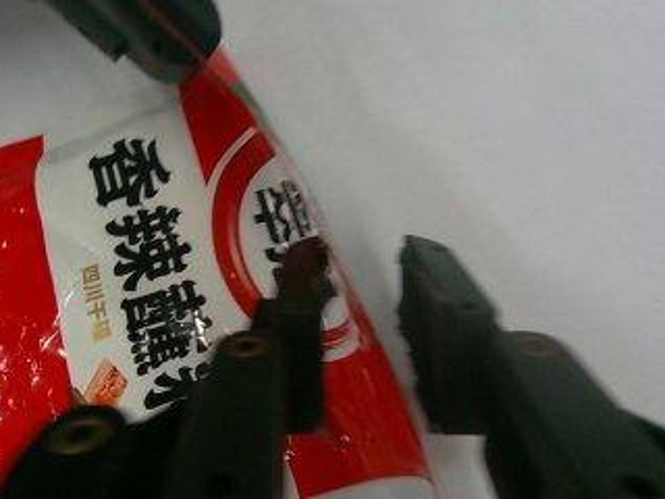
In this image, the point at <339, 190> is behind the point at <94, 421> by roughly 9.6 cm.
Of the two, the point at <327, 206> and the point at <86, 109>, the one nearest the camera is the point at <327, 206>.
From the lens, the point at <13, 208> is about 15.9 cm away.
